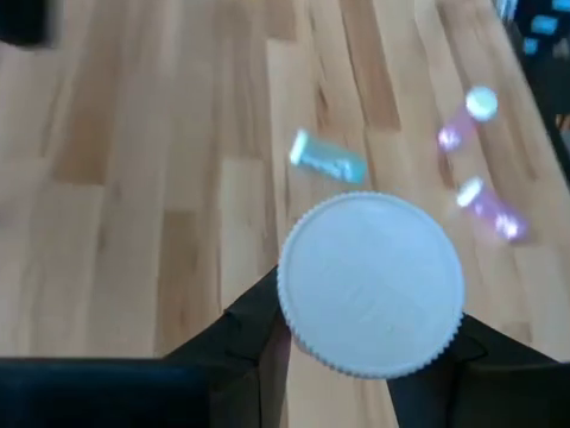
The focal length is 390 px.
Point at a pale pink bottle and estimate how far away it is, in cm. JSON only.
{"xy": [479, 111], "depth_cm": 33.3}
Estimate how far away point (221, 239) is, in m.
0.29
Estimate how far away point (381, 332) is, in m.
0.06
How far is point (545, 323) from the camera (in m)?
0.33
